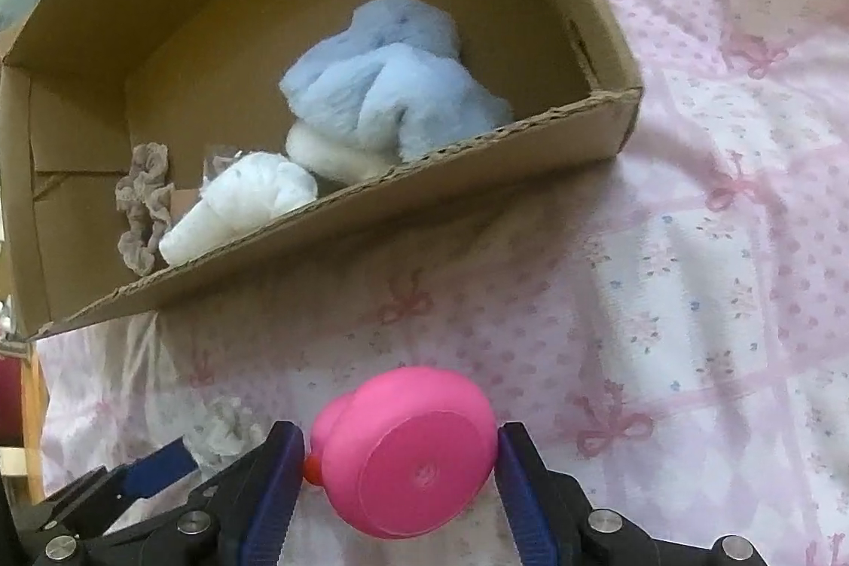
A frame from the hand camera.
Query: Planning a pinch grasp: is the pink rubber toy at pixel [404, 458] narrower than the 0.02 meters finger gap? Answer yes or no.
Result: no
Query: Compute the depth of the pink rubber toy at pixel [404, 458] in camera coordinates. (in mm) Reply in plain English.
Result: Relative to the camera, the pink rubber toy at pixel [404, 458] sits at a depth of 103 millimeters.
